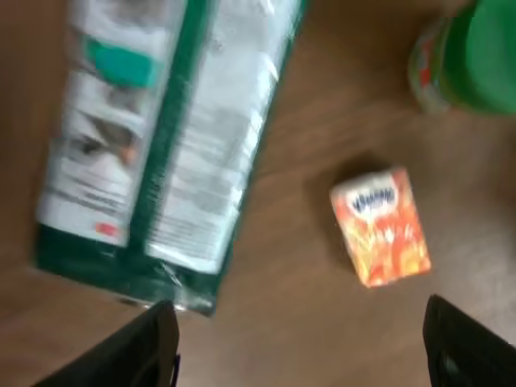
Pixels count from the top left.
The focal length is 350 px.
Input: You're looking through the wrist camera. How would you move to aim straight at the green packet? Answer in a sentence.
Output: Move the gripper 95 mm to the left and 1 mm up.
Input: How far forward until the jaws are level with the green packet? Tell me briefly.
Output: About 157 mm along the axis.
